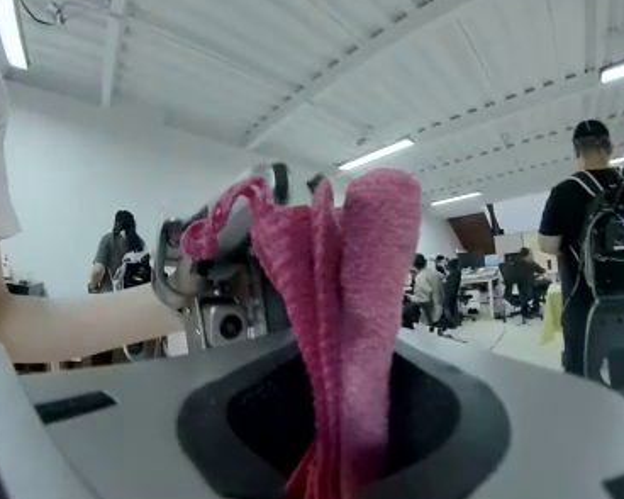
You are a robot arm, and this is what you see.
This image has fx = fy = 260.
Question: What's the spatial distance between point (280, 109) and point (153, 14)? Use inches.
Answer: Approx. 64.4 inches.

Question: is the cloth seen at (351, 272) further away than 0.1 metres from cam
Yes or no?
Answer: No.

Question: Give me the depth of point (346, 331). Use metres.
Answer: Approx. 0.087 metres.

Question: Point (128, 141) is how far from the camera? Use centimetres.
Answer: Approx. 246.3 centimetres.

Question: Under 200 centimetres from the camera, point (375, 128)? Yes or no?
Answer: No.

